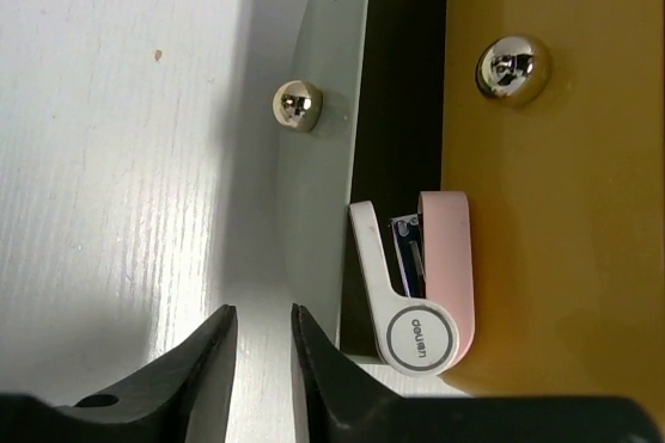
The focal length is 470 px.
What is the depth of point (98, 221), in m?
0.226
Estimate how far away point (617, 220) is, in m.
0.126
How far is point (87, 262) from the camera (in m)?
0.223
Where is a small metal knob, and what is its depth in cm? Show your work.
Pixel: (514, 66)
Endpoints: (513, 36), (513, 105)
Apparent size = 105 - 36 = 69 px
Real size ≈ 2.2 cm
Depth = focal length × real size / apparent size = 470 × 2.2 / 69 = 15.0 cm
